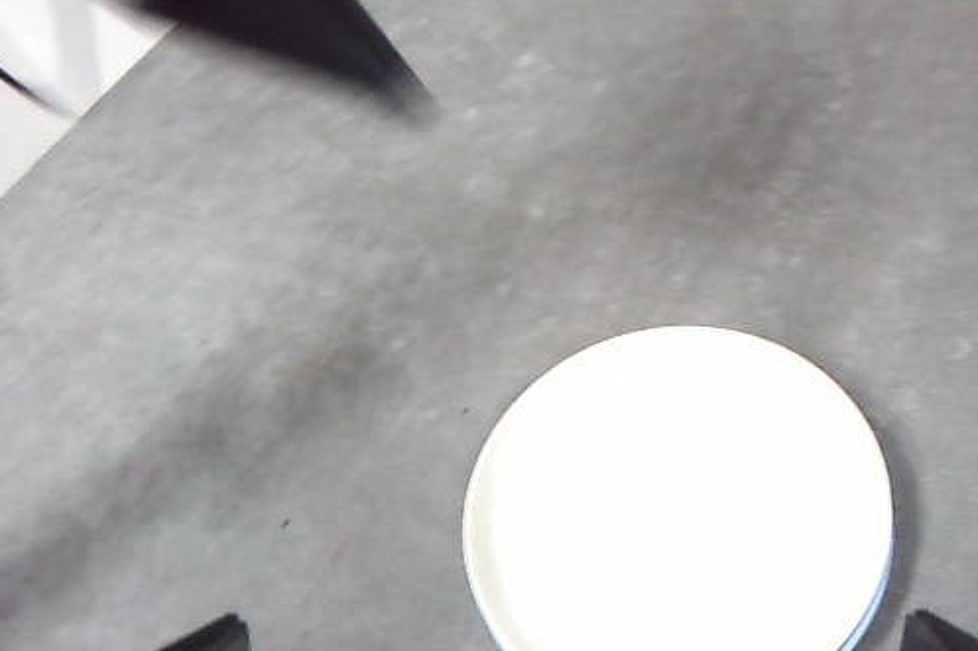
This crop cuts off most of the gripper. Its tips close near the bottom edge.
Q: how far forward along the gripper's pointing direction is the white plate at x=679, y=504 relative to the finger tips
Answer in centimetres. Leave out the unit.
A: 30.2
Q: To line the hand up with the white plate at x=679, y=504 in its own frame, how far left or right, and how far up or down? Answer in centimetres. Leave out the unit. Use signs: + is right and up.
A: [5.3, -12.8]
